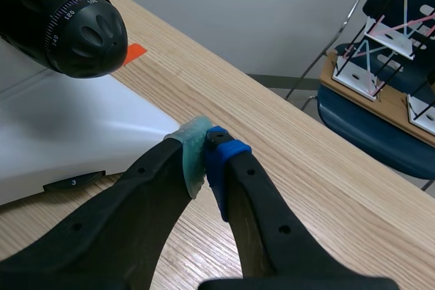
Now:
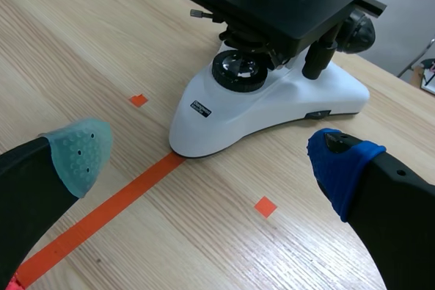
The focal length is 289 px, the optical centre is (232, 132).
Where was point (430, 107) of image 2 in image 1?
[303, 132]
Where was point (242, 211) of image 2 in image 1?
out of view
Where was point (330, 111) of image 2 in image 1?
[104, 173]
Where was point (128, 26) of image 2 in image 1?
out of view
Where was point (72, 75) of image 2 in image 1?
out of view
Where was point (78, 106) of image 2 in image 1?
out of view
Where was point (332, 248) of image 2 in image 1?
out of view
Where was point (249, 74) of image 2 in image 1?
out of view
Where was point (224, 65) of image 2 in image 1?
out of view
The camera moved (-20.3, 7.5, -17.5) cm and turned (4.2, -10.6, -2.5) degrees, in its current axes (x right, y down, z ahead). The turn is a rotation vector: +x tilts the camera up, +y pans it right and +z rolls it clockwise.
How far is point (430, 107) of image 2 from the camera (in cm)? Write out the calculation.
In image 1: (303, 132)
Lens distortion: too large to triangulate
Depth ≈ 50.4 cm
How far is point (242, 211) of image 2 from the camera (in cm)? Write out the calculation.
In image 1: out of view, so can't triangulate
Depth ≈ 31.2 cm
